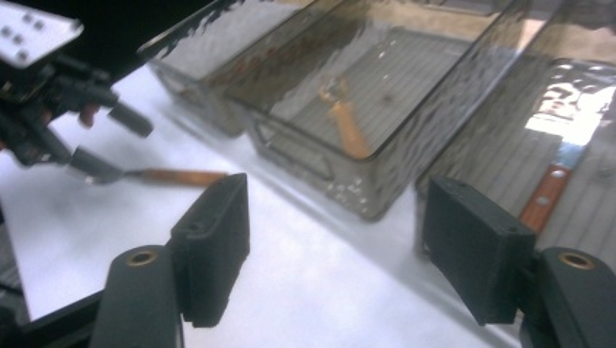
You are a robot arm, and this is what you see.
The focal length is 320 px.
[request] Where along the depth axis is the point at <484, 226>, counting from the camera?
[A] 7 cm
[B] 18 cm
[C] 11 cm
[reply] [A] 7 cm
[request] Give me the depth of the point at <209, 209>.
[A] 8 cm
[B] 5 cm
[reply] [A] 8 cm
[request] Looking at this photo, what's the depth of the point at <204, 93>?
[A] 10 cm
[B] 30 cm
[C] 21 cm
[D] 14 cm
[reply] [B] 30 cm
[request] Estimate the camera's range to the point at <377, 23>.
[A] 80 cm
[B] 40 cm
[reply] [B] 40 cm
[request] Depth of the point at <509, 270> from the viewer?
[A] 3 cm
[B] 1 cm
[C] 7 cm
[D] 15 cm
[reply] [C] 7 cm
